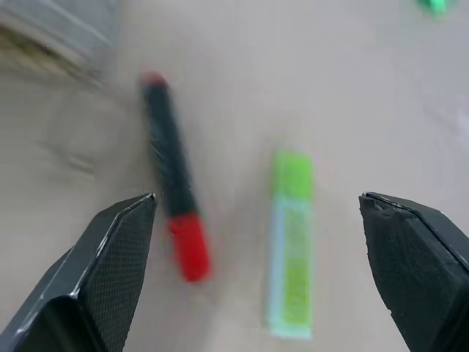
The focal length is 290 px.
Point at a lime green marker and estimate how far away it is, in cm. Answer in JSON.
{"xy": [290, 300], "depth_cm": 16.0}
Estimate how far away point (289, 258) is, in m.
0.170
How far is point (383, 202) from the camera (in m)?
0.086
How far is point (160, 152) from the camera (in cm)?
15.9
